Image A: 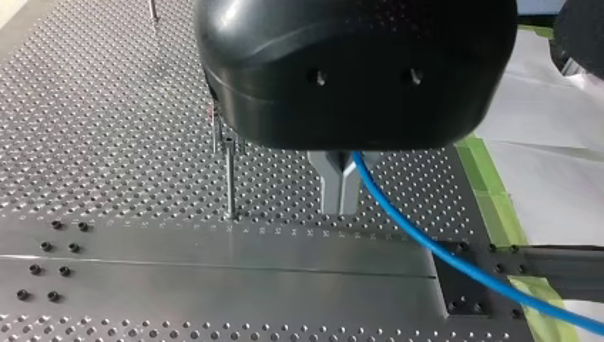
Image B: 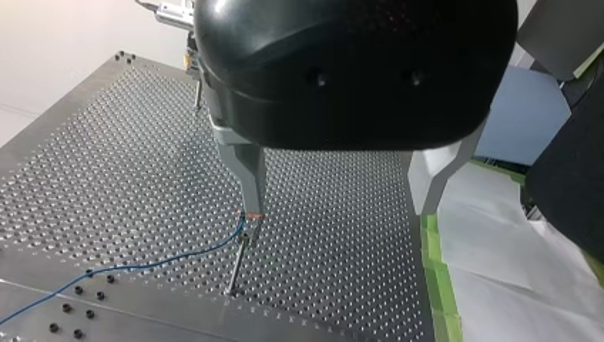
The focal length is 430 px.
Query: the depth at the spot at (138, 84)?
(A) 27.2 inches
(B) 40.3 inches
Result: (B) 40.3 inches
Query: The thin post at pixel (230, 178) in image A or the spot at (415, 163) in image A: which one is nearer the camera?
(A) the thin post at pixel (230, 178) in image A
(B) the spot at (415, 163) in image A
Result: (A) the thin post at pixel (230, 178) in image A
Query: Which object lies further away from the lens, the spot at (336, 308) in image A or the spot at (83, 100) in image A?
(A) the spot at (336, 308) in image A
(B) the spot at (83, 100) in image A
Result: (B) the spot at (83, 100) in image A
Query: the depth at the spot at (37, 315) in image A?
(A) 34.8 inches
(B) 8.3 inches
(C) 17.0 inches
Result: (C) 17.0 inches
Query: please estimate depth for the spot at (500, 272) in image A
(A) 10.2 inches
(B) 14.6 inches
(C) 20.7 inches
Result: (C) 20.7 inches
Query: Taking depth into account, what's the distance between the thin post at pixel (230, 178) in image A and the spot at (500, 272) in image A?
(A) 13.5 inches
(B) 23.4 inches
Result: (A) 13.5 inches
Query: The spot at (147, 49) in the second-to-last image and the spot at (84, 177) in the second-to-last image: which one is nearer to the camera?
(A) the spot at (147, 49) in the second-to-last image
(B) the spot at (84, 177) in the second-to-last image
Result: (B) the spot at (84, 177) in the second-to-last image
